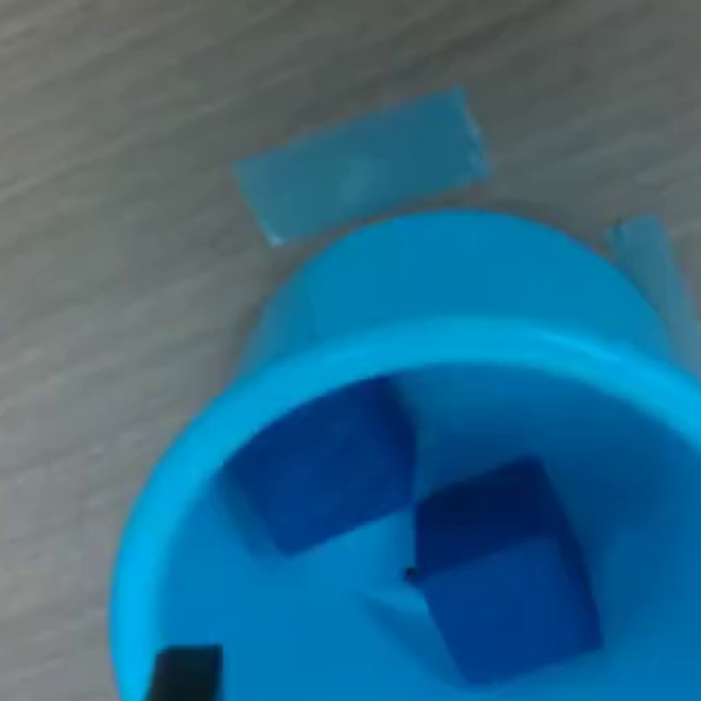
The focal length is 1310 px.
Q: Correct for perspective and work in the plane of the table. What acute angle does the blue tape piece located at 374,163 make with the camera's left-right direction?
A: ~20 deg.
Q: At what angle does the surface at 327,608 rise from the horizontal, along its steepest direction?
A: ~80 deg.
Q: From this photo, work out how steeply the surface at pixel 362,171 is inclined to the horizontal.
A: ~0 deg.
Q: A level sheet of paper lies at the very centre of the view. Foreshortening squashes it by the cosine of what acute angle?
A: ~25 deg.
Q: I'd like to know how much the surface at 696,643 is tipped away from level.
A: ~87 deg.
